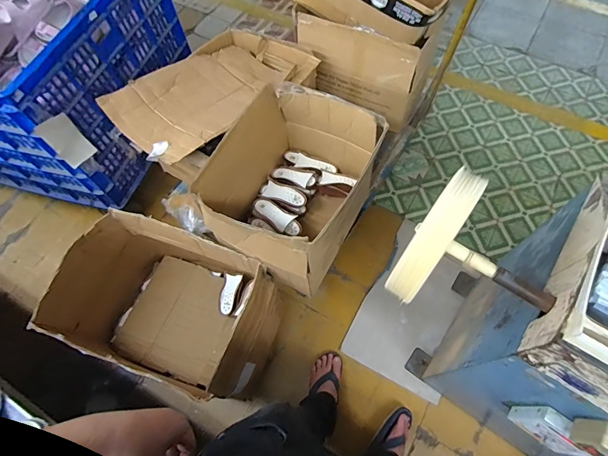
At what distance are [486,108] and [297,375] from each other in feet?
5.979

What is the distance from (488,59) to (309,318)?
78.05 inches

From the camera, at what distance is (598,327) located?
51.6cm

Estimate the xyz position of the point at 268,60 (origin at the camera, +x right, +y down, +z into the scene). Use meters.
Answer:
(-0.150, -0.715, 1.543)

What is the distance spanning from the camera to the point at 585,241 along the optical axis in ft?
2.214

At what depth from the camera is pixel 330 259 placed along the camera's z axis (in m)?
1.259

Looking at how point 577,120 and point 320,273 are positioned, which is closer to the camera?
point 320,273

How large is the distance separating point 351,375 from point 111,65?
1.555 metres

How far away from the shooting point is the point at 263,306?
1.257 m

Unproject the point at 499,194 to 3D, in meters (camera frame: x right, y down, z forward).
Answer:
(1.022, -0.176, 1.824)

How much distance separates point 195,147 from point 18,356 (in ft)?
4.110

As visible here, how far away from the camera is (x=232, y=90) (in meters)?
1.430

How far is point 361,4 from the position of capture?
125.4 cm

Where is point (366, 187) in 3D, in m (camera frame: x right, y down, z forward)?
(0.255, -0.163, 1.437)

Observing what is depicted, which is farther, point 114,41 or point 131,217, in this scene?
point 114,41

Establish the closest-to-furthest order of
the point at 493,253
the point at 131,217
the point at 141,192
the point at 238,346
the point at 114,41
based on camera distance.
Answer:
the point at 238,346
the point at 131,217
the point at 114,41
the point at 493,253
the point at 141,192

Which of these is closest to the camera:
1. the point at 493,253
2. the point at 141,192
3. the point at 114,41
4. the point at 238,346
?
the point at 238,346

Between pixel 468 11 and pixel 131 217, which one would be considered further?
pixel 468 11

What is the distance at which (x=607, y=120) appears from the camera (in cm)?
201.6

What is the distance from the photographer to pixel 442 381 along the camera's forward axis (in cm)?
142.3

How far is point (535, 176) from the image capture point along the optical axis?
1868 millimetres

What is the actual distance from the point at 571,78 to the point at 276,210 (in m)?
2.130

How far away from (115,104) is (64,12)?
1.015 ft
